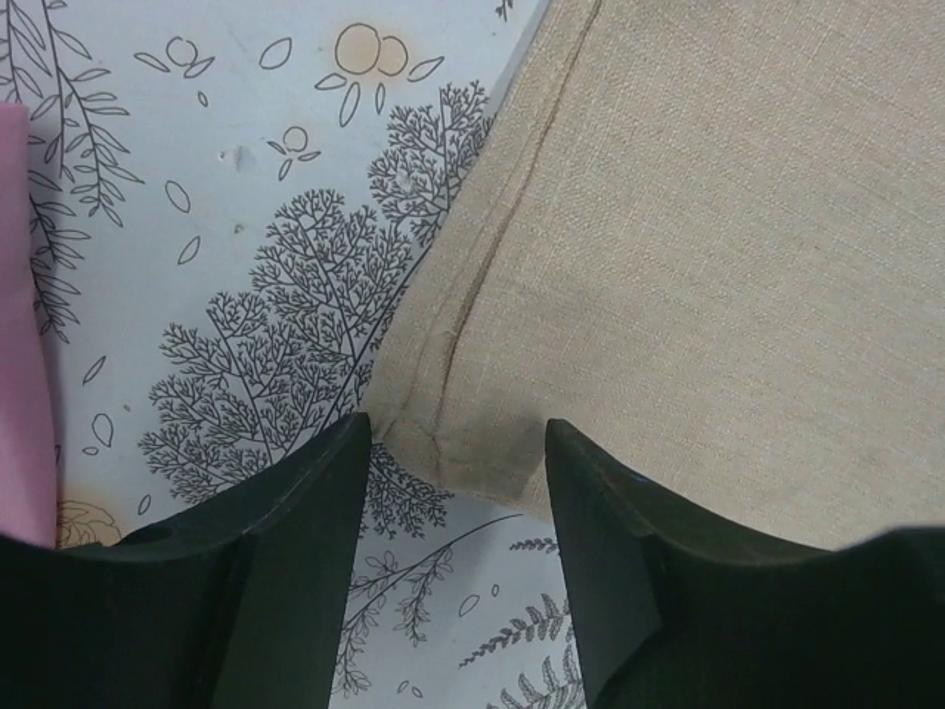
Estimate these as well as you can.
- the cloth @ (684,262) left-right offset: Right 63mm
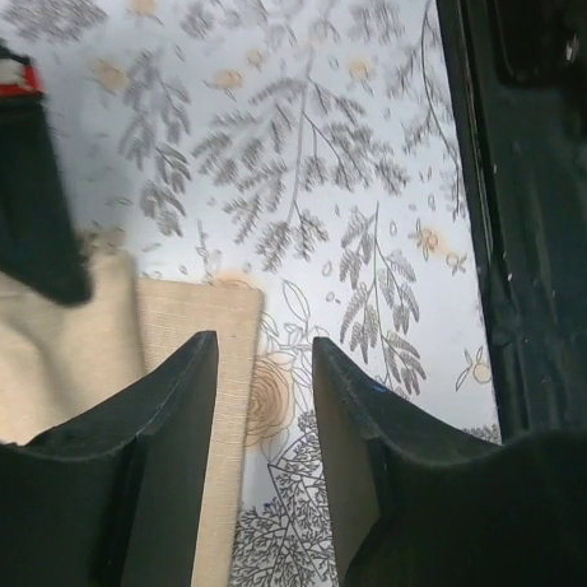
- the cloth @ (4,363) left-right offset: Left 102mm
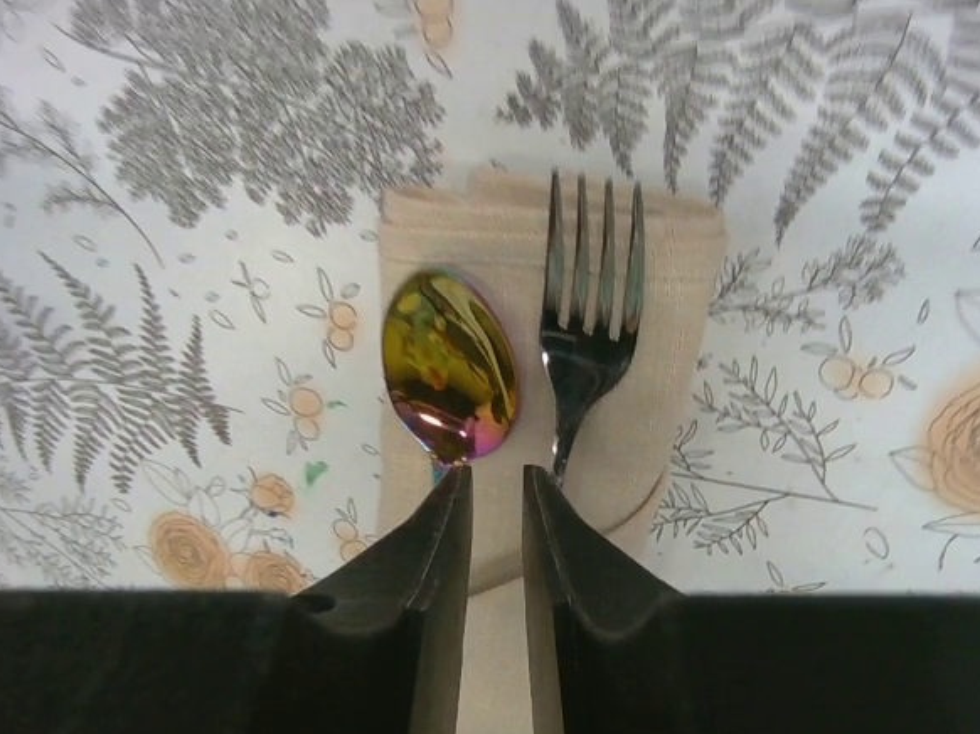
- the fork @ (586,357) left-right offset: Right 22mm
